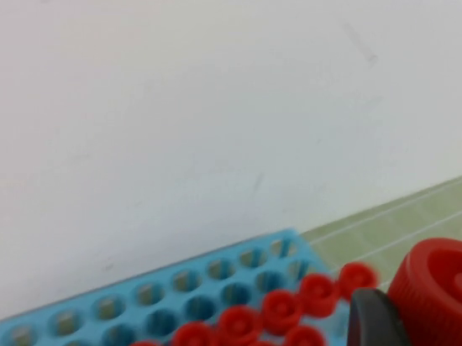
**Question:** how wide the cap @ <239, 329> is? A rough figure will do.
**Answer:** 3 cm

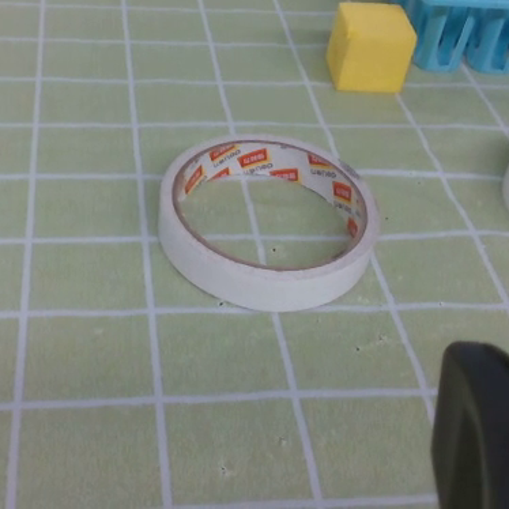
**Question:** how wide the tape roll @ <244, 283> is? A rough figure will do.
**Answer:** 10 cm

